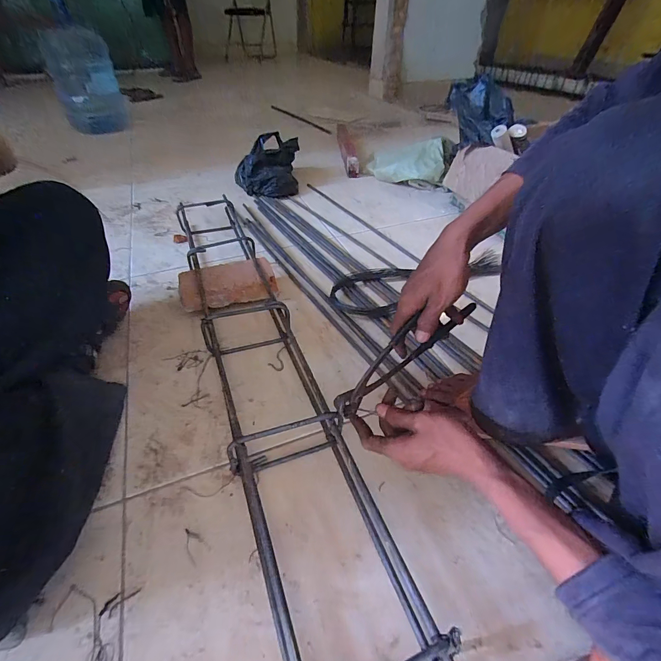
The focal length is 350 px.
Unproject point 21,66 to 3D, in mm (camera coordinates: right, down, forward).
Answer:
(-1602, -1371, 1653)

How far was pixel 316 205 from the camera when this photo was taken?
98.4 centimetres

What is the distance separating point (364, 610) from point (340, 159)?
4.224ft

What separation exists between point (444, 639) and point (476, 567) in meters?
0.124

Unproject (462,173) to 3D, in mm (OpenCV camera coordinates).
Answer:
(349, -424, 940)

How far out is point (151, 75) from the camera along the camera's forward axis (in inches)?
73.89

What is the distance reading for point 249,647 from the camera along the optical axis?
0.345 metres

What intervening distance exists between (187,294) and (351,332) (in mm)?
300

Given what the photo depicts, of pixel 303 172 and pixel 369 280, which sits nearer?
pixel 369 280

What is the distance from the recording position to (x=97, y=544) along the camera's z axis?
392 millimetres

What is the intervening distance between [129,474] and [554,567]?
448 millimetres

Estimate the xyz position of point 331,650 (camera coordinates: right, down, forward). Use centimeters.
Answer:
(-0.1, 29.5, 34.8)

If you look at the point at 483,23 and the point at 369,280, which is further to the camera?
the point at 483,23

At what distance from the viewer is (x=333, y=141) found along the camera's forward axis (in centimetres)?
143.9

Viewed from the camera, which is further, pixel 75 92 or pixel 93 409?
pixel 75 92

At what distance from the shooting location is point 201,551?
0.394 m

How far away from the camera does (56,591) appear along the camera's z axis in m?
0.356

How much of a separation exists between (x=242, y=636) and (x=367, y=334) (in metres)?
0.431

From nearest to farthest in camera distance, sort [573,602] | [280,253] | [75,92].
[573,602] → [280,253] → [75,92]

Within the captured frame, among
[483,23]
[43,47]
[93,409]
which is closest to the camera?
[93,409]

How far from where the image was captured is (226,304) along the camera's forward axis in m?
0.641

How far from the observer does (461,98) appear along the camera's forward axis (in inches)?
33.18

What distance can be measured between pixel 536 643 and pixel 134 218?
1.059 m
